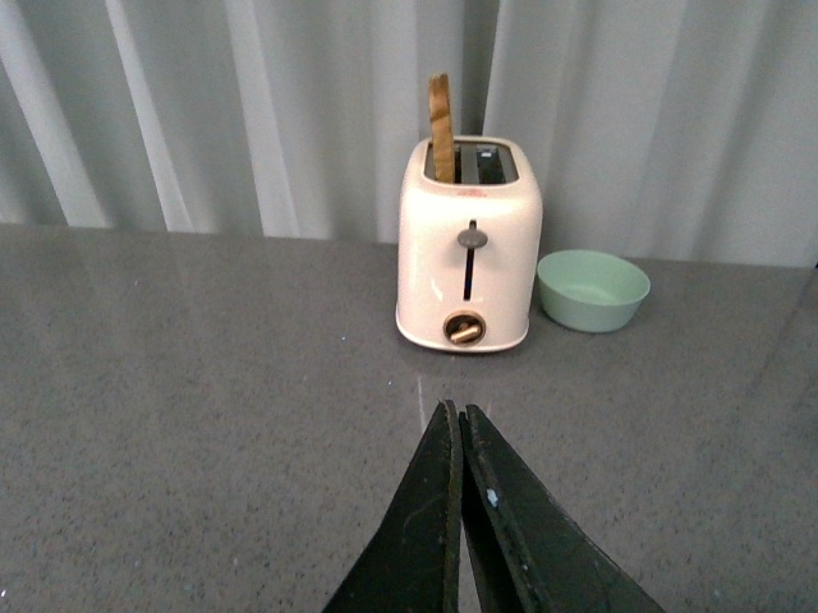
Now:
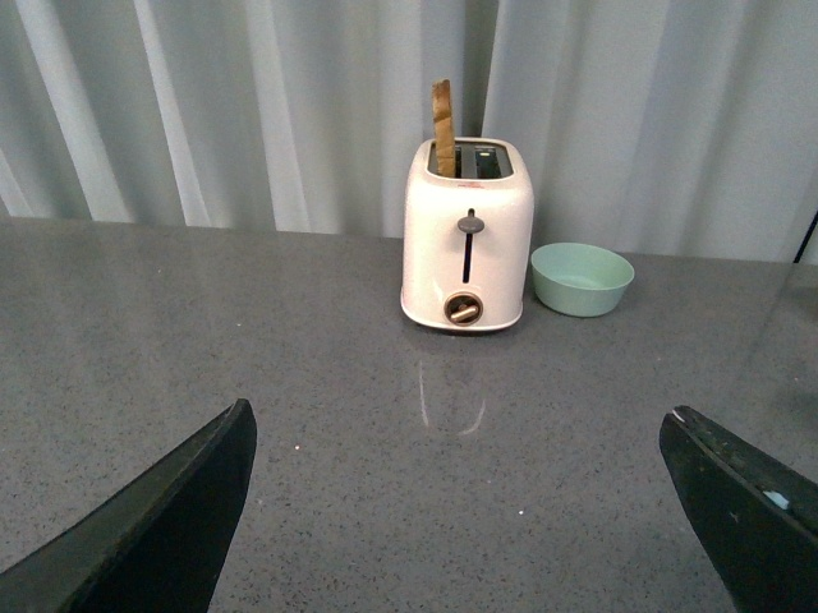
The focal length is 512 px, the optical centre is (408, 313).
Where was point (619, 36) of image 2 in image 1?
[633, 24]
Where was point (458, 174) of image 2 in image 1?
[457, 178]
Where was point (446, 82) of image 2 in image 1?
[444, 77]
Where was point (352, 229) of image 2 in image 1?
[344, 232]
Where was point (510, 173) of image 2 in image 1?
[515, 177]
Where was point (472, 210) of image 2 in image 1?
[473, 221]
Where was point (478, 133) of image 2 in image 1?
[479, 131]
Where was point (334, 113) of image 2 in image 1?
[323, 110]
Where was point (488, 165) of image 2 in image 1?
[491, 166]
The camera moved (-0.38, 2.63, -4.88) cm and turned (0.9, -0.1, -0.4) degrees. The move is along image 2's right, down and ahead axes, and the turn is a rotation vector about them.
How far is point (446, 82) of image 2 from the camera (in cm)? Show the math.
Same point in image 1: (444, 77)
Lens distortion: small
Without the rotation = (444, 77) rotated by (-0.9, 0.1, 0.4) degrees = (446, 87)
Shift in y = 87 − 82 = 5 px, too small to triangulate
Estimated depth ≈ 52.3 cm
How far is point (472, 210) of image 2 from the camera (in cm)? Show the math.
Same point in image 1: (473, 221)
Lens distortion: small
Without the rotation = (473, 221) rotated by (-0.9, 0.1, 0.4) degrees = (474, 230)
Shift in y = 230 − 210 = 20 px
Pixels from centre = 230 − 313 = -83 px
Depth = (focal length × move down − pixels from centre × move ahead) / shift = (512 × 2.63 − (-83) × (-4.88)) / 20 = (1346.56 − 405.04) / 20 = 941.52 / 20 = 47.1 cm
